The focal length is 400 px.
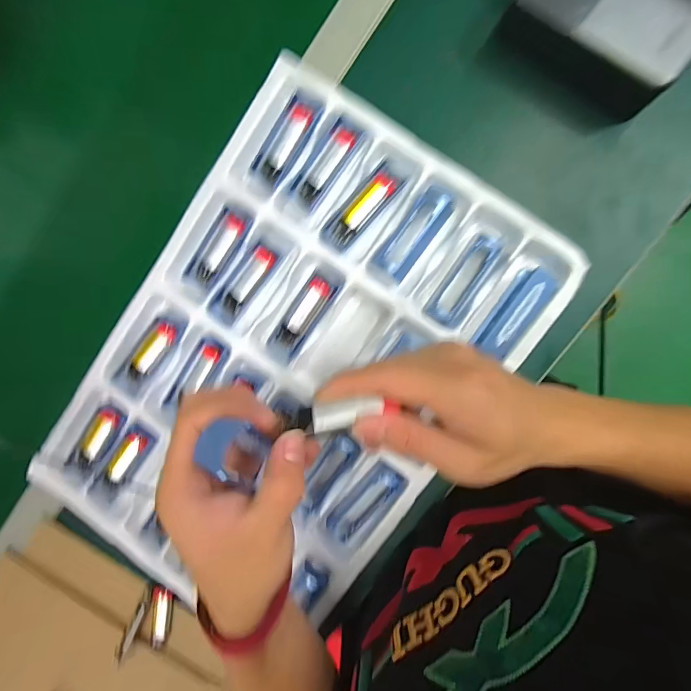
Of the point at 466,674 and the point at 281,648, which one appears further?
the point at 281,648

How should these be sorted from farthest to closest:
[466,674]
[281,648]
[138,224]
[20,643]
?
[138,224]
[20,643]
[281,648]
[466,674]

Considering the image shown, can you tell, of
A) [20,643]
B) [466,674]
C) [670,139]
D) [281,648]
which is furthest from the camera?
[20,643]

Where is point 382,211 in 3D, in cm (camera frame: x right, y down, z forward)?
(3.2, -11.5, 34.5)

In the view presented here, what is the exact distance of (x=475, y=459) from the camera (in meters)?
0.201

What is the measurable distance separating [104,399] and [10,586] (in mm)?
253

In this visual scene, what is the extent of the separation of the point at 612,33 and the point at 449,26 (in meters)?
0.127

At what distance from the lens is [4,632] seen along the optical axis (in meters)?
0.452

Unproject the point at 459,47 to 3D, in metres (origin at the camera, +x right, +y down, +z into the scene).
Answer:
(0.098, -0.256, 0.346)

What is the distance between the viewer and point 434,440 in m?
0.202

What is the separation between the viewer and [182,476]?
198 mm

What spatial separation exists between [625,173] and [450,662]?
1.229ft

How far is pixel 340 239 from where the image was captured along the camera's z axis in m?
0.351

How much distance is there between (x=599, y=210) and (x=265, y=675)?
42.1cm

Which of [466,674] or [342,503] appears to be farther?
[342,503]

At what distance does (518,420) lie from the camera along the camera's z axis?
21.1 cm

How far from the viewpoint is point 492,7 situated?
32.9cm

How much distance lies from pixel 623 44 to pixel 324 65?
0.746ft

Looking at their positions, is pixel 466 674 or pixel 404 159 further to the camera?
pixel 404 159

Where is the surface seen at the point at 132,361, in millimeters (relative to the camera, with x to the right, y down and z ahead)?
(-201, 15, 379)

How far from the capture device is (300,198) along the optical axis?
354 mm

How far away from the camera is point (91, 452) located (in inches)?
15.45

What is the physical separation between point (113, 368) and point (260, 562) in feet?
0.880
